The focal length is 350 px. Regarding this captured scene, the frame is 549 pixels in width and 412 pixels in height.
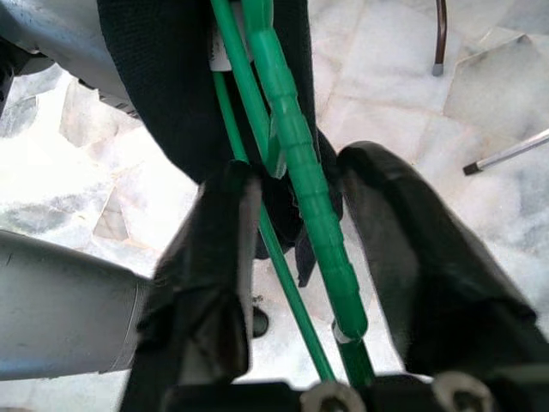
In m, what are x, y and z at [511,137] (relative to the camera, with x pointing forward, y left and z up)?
(0.847, -0.586, 0.159)

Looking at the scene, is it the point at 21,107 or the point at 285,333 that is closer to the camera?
the point at 285,333

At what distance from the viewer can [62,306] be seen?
241 mm

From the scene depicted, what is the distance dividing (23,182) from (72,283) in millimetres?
917

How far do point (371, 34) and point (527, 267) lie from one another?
28.12 inches

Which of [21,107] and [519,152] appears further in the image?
[21,107]

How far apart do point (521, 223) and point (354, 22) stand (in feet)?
2.266

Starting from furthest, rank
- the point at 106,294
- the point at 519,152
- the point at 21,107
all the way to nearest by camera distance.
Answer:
the point at 21,107 → the point at 519,152 → the point at 106,294

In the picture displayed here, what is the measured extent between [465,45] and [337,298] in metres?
1.099

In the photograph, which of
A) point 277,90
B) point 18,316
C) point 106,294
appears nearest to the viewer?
point 277,90

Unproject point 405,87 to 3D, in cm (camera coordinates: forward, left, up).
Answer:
(91.8, -35.1, 30.3)

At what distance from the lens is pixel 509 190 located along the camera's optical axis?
0.807 meters

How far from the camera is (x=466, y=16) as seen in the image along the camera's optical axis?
0.967 metres

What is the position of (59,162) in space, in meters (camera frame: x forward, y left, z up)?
(0.979, 0.600, 0.112)

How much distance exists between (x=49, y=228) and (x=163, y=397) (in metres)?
1.042

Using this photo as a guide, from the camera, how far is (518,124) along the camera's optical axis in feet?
2.809

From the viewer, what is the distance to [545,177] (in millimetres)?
809

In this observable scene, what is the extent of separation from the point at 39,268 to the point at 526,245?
897 mm

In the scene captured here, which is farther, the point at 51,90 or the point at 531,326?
the point at 51,90

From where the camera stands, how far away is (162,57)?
110 millimetres

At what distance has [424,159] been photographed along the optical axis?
85.2cm

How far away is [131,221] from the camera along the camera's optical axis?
0.903 metres

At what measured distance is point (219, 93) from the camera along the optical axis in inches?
5.38
